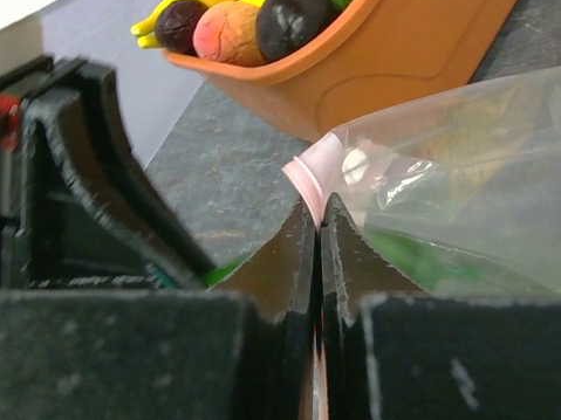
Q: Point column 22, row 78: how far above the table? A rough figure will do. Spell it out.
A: twenty-nine centimetres
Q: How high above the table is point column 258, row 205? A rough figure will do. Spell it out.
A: zero centimetres
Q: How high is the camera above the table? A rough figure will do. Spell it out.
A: thirty-three centimetres
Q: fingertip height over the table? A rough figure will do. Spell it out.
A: twenty-three centimetres
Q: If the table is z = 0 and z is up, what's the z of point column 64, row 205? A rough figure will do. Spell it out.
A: twenty-six centimetres
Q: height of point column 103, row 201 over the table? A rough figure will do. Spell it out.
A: twenty-five centimetres
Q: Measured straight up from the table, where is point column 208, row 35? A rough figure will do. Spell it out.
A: eighteen centimetres
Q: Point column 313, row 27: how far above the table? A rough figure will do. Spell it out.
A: seventeen centimetres
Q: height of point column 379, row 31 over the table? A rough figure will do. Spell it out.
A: fourteen centimetres
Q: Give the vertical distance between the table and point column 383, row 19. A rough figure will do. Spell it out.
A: fourteen centimetres
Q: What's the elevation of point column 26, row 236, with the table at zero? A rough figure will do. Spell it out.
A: twenty-six centimetres
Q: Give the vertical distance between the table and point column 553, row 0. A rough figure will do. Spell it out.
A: zero centimetres
